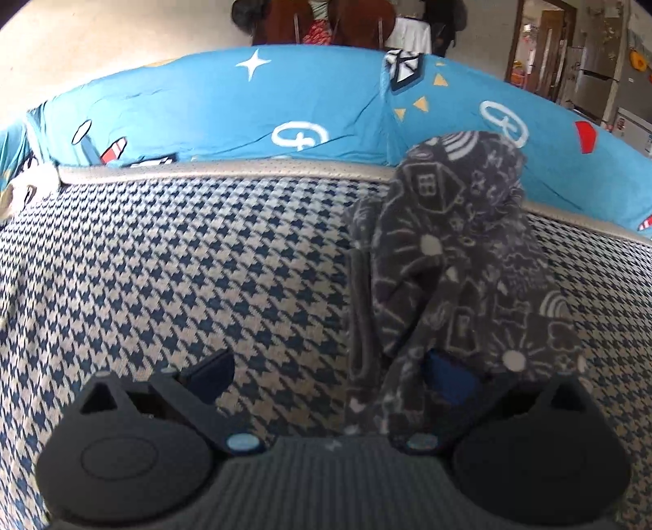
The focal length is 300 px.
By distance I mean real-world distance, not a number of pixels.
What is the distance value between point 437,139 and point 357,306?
0.474 ft

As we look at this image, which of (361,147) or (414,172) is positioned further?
(361,147)

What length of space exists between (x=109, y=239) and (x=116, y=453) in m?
0.33

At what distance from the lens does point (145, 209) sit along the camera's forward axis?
0.32 meters

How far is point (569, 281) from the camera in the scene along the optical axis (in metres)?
0.28

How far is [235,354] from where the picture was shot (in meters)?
0.21

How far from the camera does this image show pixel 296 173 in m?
0.37

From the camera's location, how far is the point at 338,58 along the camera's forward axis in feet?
1.05

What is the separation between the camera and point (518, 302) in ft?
0.68

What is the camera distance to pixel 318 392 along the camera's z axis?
7.71 inches

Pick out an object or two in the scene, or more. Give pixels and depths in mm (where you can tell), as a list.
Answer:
- fridge [599, 69]
- blue cushion [244, 106]: 355 mm
- houndstooth seat [183, 265]: 263 mm
- grey fleece garment [452, 244]: 194 mm

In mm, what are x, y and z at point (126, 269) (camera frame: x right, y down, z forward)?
(-206, -12, 255)

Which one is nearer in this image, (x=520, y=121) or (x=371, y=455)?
(x=371, y=455)

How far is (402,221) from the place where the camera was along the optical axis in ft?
0.62

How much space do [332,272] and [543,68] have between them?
4540mm

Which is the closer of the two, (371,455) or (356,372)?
(371,455)

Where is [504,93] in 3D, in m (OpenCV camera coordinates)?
(0.244, -0.267, 0.319)

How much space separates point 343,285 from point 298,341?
0.06 metres
